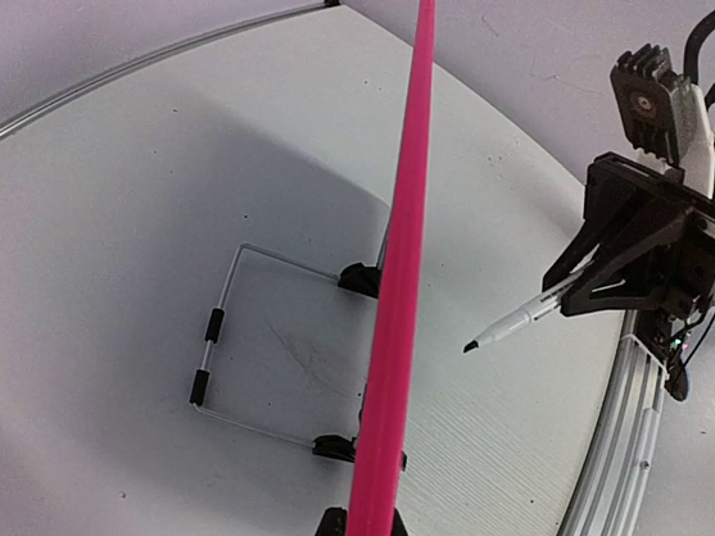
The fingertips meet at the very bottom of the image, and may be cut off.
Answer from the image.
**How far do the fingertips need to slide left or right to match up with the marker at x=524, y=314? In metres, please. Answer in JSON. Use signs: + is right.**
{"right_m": 0.073}

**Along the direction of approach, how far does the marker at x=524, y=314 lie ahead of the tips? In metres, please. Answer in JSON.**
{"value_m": 0.110}

